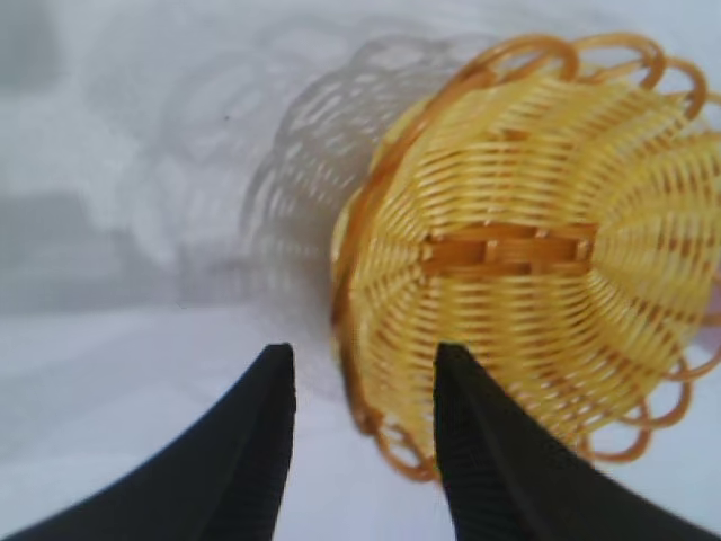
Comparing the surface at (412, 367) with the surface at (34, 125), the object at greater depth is the surface at (412, 367).
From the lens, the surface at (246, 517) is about 0.077 meters away.
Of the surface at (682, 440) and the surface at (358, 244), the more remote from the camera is the surface at (682, 440).
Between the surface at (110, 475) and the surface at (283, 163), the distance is 0.090 meters.
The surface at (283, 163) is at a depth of 0.157 meters.
